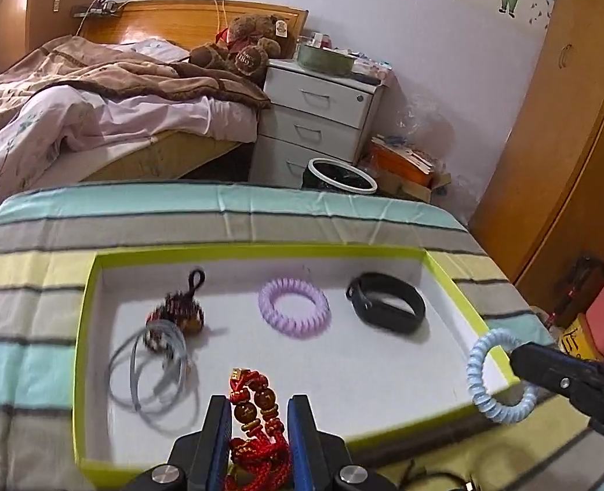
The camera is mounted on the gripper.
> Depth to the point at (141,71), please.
Around 1.098m.
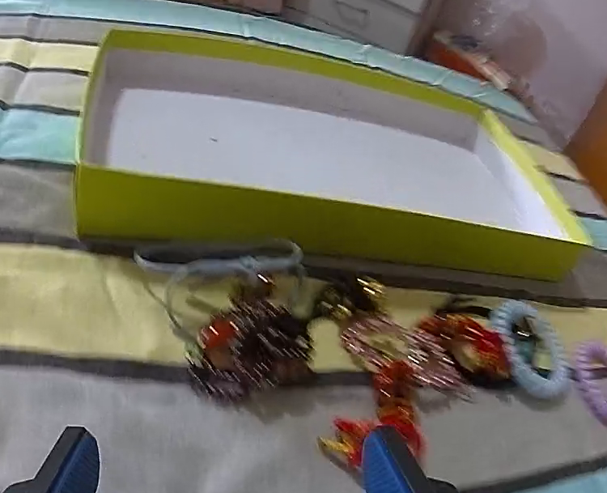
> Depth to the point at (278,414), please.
Around 0.159m.
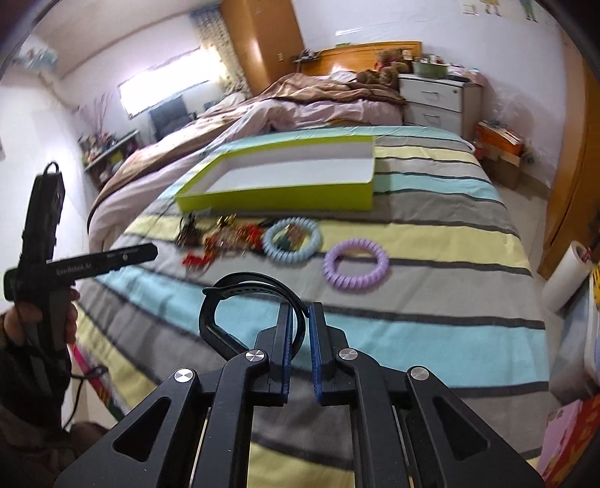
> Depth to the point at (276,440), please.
Around 0.102m.
